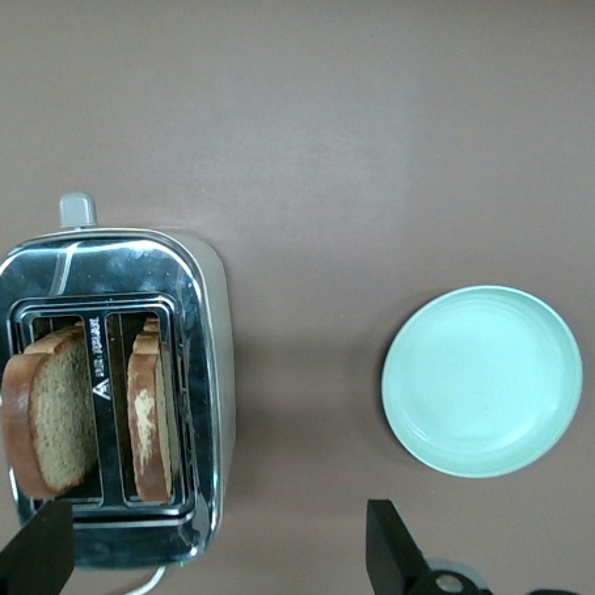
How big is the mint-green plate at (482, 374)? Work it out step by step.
True size ≈ 19.8 cm
Opposite edges: (383, 390), (581, 372)
Size in the image = sqrt((581 - 383)^2 + (390 - 372)^2) = 199 px
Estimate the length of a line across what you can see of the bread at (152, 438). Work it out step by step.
True size ≈ 11.6 cm
Opposite edges: (144, 330), (158, 502)
Size in the image = sqrt((158 - 144)^2 + (502 - 330)^2) = 173 px
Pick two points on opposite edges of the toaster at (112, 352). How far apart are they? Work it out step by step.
True size ≈ 24.5 cm
Opposite edges: (104, 228), (128, 567)
Size in the image = sqrt((128 - 104)^2 + (567 - 228)^2) = 340 px
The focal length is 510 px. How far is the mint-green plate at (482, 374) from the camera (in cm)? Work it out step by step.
Depth = focal length * true size / size in the image = 510 * 19.8 / 199 = 50.7 cm
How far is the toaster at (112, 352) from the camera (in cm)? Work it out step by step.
Depth = focal length * true size / size in the image = 510 * 24.5 / 340 = 36.8 cm
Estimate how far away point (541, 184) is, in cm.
49.7
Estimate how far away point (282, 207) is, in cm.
50.7
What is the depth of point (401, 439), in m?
0.52
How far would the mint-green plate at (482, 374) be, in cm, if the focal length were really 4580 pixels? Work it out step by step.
Depth = focal length * true size / size in the image = 4580 * 19.8 / 199 = 455.7 cm
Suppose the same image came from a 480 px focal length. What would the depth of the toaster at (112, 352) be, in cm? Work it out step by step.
Depth = focal length * true size / size in the image = 480 * 24.5 / 340 = 34.6 cm
